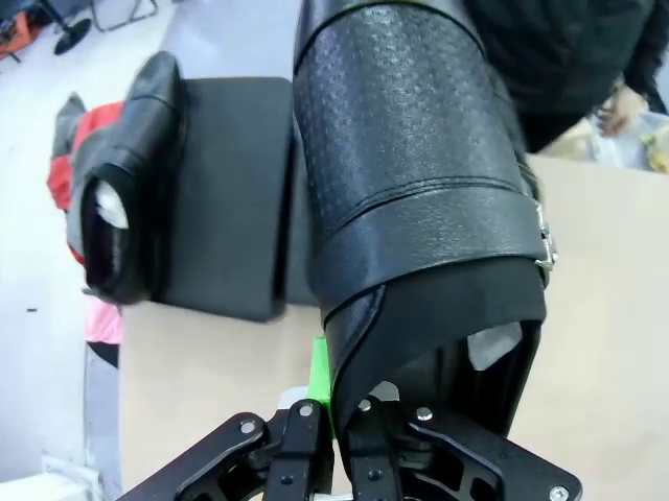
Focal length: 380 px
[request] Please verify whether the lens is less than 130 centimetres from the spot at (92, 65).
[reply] nope
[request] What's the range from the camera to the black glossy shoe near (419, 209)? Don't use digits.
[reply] nine centimetres
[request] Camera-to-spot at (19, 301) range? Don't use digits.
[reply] one hundred forty-five centimetres
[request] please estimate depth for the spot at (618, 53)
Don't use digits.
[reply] forty centimetres
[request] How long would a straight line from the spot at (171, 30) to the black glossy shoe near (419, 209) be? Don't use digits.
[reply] two hundred forty-one centimetres
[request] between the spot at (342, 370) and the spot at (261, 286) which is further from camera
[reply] the spot at (261, 286)
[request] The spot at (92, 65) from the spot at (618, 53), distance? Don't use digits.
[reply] two hundred fifty-eight centimetres
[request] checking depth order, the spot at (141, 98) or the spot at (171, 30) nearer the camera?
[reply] the spot at (141, 98)
